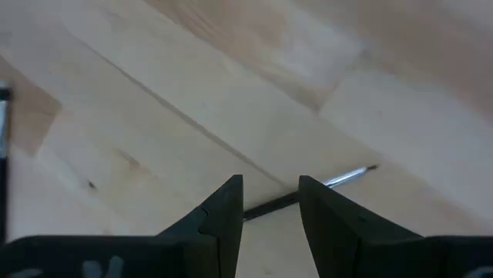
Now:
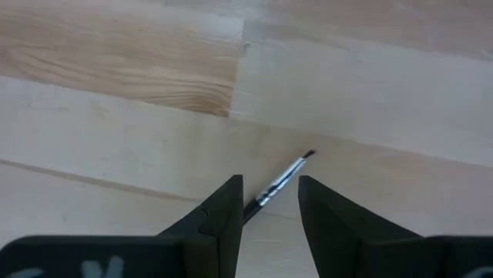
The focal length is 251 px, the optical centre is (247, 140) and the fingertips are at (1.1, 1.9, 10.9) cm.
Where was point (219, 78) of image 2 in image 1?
[325, 80]
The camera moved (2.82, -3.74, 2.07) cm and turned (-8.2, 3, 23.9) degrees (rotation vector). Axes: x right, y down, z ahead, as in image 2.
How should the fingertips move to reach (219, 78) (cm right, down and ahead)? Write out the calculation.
Same point in image 1: (325, 80)
Lens distortion: small
Corrected for the turn = (325, 80) rotated by (8.2, -3, -23.9) degrees = (275, 17)
Parallax in y = 17 − 78 = -61 px
Pixels from centre = 17 − 140 = -123 px
Depth = (focal length × move down − pixels from centre × move ahead) ÷ parallax = (251 × (-3.74) − (-123) × 2.07) ÷ (-61) = (-938.74 − (-254.61)) ÷ (-61) = -684.13 ÷ (-61) = 11.2 cm
Right of the camera = (x − centre x) × depth ÷ focal length = (219 − 247) × 11.2 ÷ 251 = -1.2 cm
Down from the camera = (y − centre y) × depth ÷ focal length = (78 − 140) × 11.2 ÷ 251 = -2.8 cm
Offset = (right, down, depth) − fingertips = (-1.2, -2.8, 11.2) − (1.1, 1.9, 10.9) = (-2.3, -4.7, 0.3) cm
Would the fingertips close on that exact spot? no
